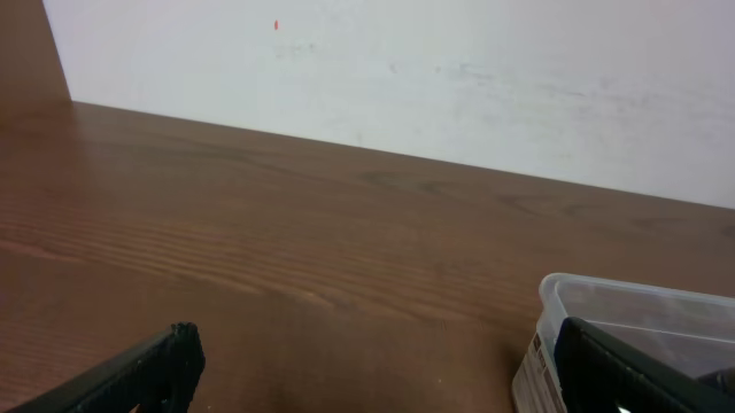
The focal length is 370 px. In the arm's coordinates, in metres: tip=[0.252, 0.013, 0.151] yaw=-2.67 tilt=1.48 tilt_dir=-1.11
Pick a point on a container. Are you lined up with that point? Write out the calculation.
Container: at (674, 322)
Where the gripper would land if lowered straight down: below the picture
Offset right in the picture ≈ 0.219 m
Offset up in the picture ≈ 0.107 m
Picture right, in the arm's axes = (cos(yaw), sin(yaw)) = (cos(-2.67), sin(-2.67)) = (-0.891, -0.454)
Picture up, in the arm's axes = (-sin(yaw), cos(yaw)) = (0.454, -0.891)
Move = offset right × picture right + offset up × picture up = 0.219 × (-0.891, -0.454) + 0.107 × (0.454, -0.891) = (-0.147, -0.195) m
Goal = tip + move = (0.252, 0.013) + (-0.147, -0.195) = (0.105, -0.182) m
Length of the move = √((-0.147)² + (-0.195)²) = 0.244 m
Lined up (within 0.02 m)? 0.244 ≥ 0.02, so no
